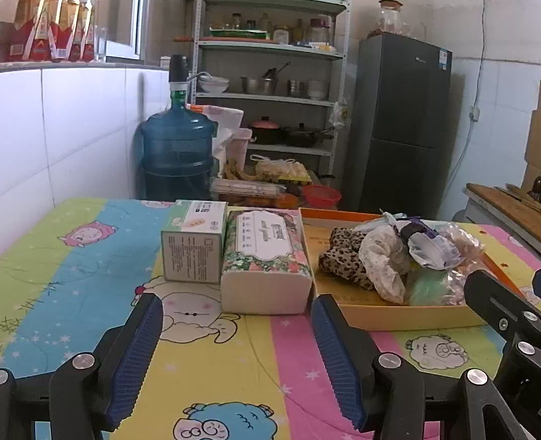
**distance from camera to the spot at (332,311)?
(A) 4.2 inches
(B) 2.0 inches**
(A)

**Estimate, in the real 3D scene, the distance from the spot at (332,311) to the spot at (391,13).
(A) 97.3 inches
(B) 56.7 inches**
(A)

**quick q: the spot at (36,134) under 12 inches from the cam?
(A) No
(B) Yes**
(A)

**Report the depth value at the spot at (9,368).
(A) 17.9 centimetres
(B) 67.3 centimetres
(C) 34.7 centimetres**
(A)

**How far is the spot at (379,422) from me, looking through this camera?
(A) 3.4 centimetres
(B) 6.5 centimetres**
(B)

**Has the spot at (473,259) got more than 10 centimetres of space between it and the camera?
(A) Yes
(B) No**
(A)

